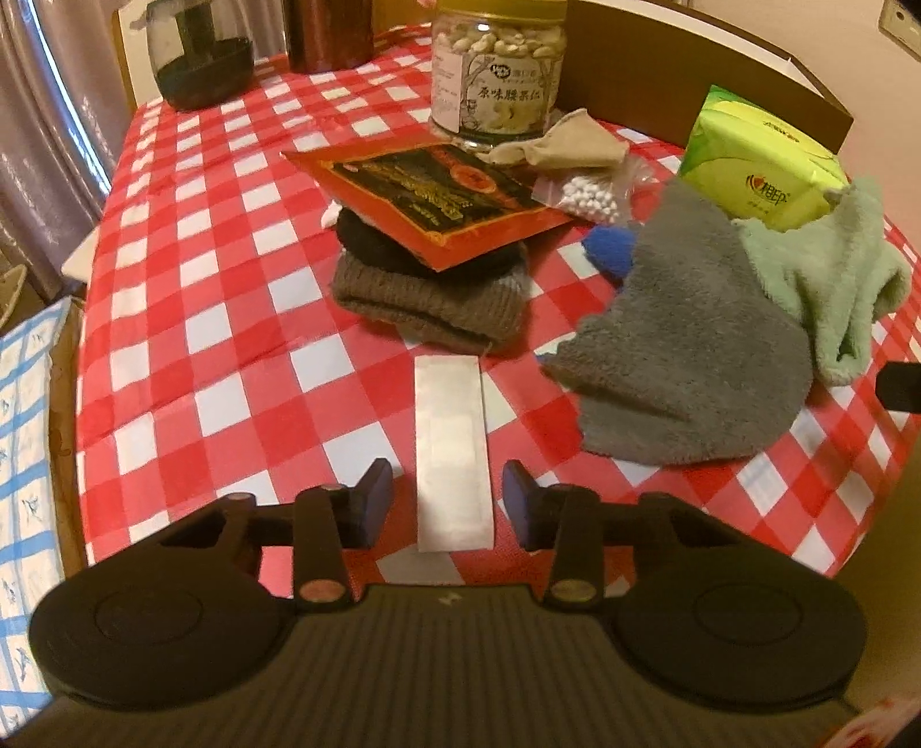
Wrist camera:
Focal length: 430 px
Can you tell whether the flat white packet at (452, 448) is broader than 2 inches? no
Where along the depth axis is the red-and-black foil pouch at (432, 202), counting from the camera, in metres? I'd say 0.195 metres.
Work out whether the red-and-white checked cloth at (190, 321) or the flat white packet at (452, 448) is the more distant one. Farther: the red-and-white checked cloth
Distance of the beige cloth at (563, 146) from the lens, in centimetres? Its depth is about 25.4 centimetres.
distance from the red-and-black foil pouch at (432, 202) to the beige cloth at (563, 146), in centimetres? ~12.4 centimetres
